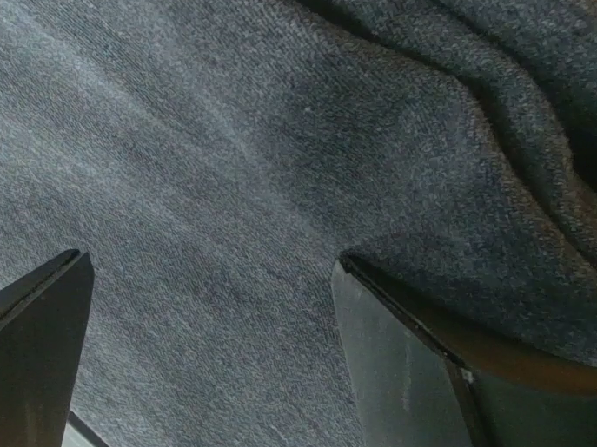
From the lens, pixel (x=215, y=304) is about 0.181 m away.
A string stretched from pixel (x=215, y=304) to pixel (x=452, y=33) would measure 0.112 m.
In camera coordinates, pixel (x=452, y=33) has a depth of 0.104 m.
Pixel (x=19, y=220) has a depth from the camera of 0.206 m.
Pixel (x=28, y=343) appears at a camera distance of 0.098 m.
